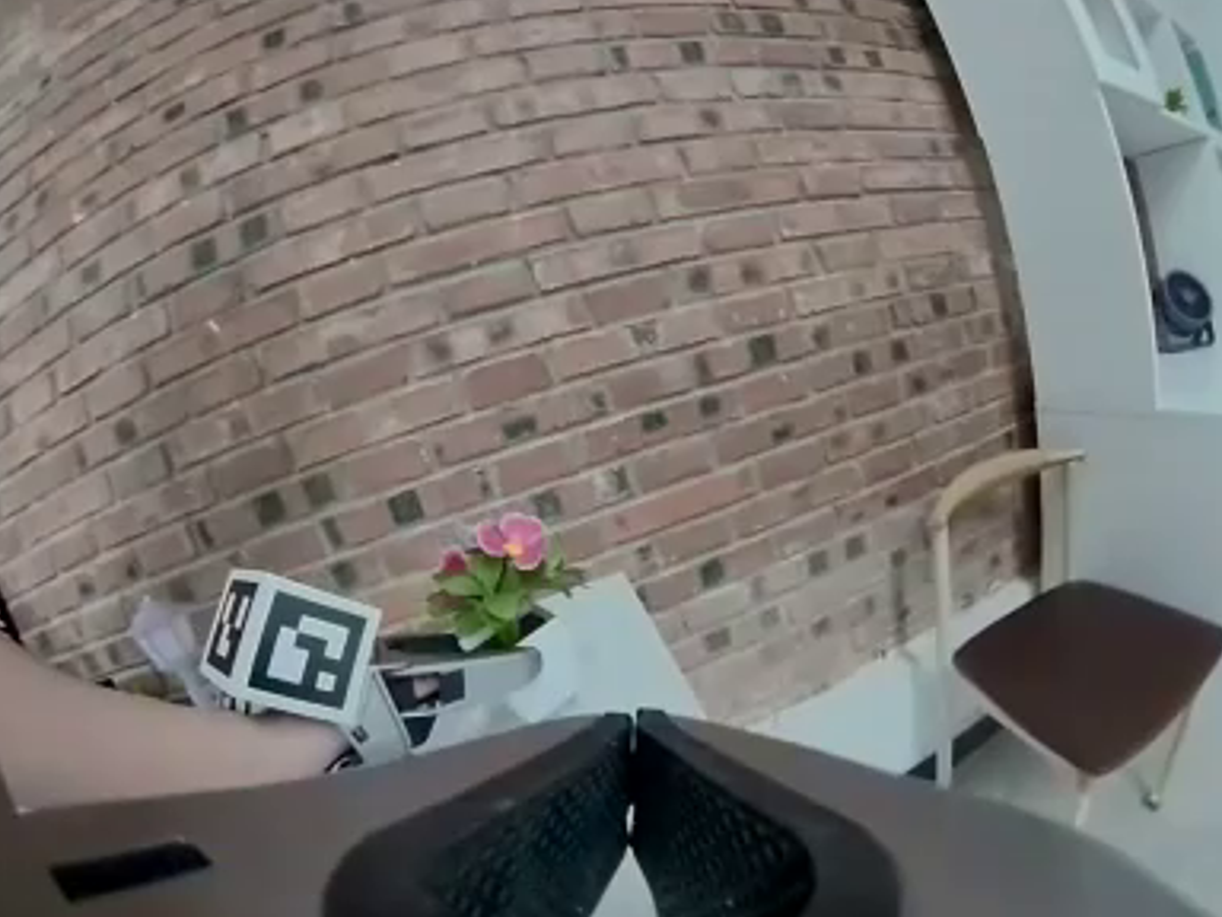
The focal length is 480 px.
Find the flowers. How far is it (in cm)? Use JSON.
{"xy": [494, 581], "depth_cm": 31.9}
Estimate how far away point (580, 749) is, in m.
0.09
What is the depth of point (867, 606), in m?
0.82
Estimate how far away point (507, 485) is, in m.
0.62
